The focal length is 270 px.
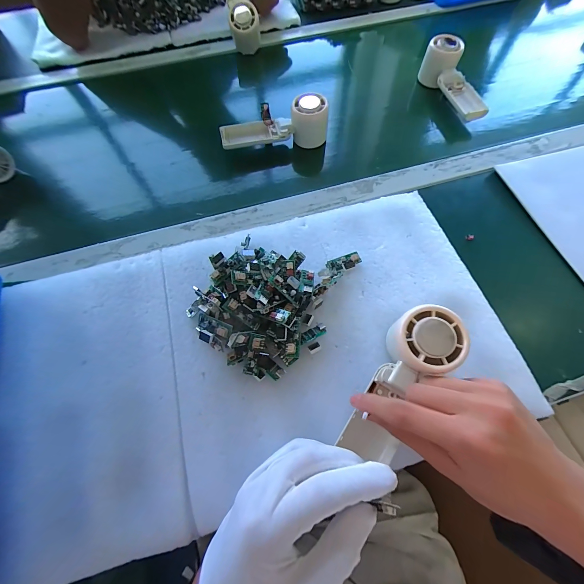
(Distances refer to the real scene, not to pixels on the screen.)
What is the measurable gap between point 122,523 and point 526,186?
60.4 cm

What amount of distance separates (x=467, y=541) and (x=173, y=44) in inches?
38.62

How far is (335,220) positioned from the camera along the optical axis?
13.14 inches

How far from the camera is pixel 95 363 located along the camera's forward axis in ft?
0.882

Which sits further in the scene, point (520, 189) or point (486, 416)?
point (520, 189)

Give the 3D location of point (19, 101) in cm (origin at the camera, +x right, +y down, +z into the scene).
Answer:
(-57.0, -39.8, 56.8)

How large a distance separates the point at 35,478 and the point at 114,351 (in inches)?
4.72

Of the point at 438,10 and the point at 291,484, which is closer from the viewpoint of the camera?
the point at 291,484

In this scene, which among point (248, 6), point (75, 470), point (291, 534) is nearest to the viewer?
point (291, 534)

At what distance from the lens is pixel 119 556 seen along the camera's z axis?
21.8 cm

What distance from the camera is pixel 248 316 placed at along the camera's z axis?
0.839 feet

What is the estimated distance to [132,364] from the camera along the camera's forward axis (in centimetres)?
26.8

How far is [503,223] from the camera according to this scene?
37.0 cm

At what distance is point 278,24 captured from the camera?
1.860ft

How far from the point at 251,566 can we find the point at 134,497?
0.135 meters

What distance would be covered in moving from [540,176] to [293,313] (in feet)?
1.385

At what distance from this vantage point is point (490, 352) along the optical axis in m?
0.271

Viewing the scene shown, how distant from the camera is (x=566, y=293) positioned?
0.325m

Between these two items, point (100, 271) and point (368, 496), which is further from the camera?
point (100, 271)

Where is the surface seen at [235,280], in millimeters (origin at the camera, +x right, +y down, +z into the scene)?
(-53, -10, 254)

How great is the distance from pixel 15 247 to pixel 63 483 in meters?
0.476

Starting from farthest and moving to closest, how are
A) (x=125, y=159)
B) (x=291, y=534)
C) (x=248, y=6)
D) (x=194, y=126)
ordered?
(x=125, y=159) > (x=194, y=126) > (x=248, y=6) > (x=291, y=534)

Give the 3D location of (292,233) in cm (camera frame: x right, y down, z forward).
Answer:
(0.1, -7.0, 32.6)
